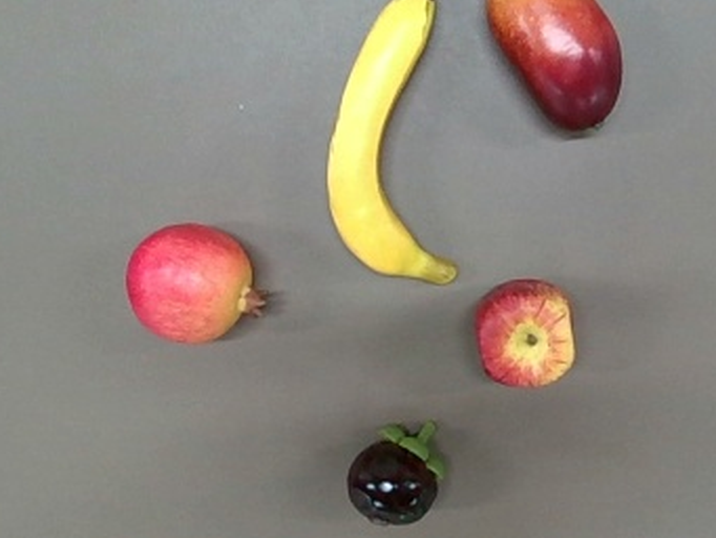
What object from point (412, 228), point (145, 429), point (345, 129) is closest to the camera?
point (345, 129)

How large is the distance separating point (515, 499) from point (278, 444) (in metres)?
0.177

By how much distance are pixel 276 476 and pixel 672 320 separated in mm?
305

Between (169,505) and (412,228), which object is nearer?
(412,228)

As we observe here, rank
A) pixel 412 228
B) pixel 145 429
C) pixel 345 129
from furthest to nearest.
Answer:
pixel 145 429
pixel 412 228
pixel 345 129

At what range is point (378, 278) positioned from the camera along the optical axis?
0.564 metres

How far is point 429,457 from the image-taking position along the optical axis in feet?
1.810

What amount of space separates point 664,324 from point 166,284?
1.090 feet

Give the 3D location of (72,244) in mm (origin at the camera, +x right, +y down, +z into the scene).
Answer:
(-196, -17, 582)

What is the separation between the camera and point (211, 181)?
22.20 inches

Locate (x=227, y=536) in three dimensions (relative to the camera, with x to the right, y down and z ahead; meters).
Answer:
(-0.096, 0.199, 0.613)

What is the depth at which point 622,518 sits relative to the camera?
22.79 inches

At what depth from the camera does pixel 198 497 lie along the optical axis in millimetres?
608

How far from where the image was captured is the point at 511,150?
21.23 inches

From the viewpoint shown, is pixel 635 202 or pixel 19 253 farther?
pixel 19 253

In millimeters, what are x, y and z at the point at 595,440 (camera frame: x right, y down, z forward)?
(171, 123, 570)

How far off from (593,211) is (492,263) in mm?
77

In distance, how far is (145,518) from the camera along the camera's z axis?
61.6 centimetres

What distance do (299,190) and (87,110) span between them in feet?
0.495

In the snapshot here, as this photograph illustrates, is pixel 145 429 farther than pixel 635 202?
Yes

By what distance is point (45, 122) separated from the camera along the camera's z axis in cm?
56.7

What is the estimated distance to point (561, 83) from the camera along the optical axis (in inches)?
18.81

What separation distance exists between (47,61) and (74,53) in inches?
0.77
